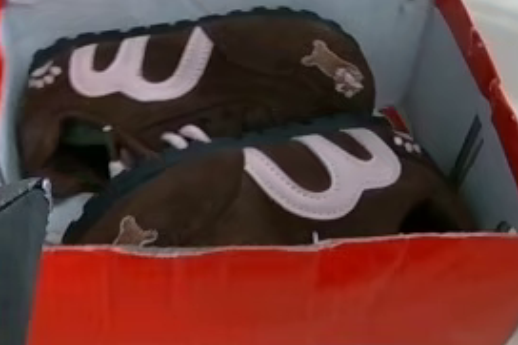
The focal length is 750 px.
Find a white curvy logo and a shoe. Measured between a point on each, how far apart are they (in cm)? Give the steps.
White curvy logo: at (353, 176), depth ≈ 29.0 cm
Shoe: at (235, 73), depth ≈ 32.0 cm
Gap across the image ≈ 6.3 cm
Depth gap = 32.0 - 29.0 = 3.0 cm
Distance = √(gap across the image² + depth gap²) = √(6.3² + 3.0²) = 7.0 cm
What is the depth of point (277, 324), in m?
0.261
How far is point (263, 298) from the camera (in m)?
0.248
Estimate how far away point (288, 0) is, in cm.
33.9
